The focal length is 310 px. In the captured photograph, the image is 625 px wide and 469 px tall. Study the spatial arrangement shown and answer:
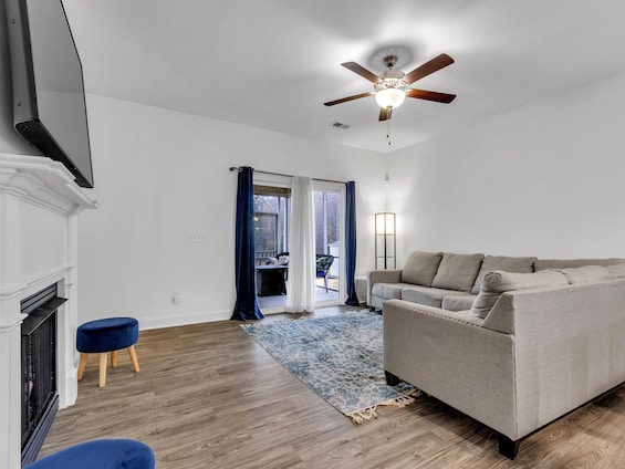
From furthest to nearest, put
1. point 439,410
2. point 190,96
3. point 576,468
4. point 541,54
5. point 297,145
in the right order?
point 297,145 > point 190,96 > point 541,54 > point 439,410 > point 576,468

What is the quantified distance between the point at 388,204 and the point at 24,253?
212 inches

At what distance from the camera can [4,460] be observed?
43.5 inches

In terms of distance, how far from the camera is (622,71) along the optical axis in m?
2.99

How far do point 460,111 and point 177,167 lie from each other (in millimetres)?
3794

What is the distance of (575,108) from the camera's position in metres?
3.34

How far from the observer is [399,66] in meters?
2.99

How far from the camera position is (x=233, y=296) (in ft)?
14.9

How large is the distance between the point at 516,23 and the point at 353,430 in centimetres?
313

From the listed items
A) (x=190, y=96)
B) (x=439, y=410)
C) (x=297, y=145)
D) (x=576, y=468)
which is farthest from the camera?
(x=297, y=145)

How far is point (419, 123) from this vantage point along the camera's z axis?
4.46 metres

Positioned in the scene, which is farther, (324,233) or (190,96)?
(324,233)

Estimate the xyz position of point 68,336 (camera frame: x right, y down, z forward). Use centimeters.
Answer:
(-171, 72, 228)

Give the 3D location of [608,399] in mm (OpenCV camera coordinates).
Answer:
(2081, 1159, 2110)

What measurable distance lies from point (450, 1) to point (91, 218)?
414cm

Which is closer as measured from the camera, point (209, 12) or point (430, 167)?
point (209, 12)

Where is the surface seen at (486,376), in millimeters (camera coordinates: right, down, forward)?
(912, 744, 1604)

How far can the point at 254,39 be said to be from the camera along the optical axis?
266 cm

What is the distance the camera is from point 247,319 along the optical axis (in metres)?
4.45

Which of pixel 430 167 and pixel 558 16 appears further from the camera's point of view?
pixel 430 167

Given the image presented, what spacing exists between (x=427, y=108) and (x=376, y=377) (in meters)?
3.26

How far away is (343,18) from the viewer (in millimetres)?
2363

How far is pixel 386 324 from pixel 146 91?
3.61 metres
